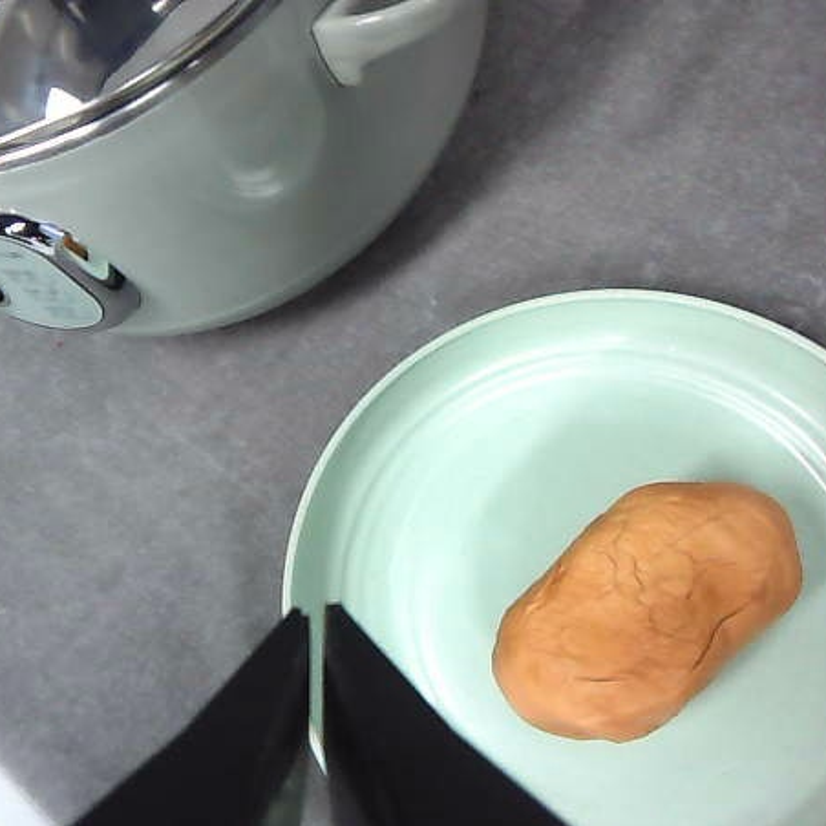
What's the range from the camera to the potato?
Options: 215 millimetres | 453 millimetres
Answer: 215 millimetres
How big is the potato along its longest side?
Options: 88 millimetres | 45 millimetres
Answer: 88 millimetres
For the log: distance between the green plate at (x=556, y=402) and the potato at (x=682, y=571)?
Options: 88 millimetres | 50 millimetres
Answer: 88 millimetres
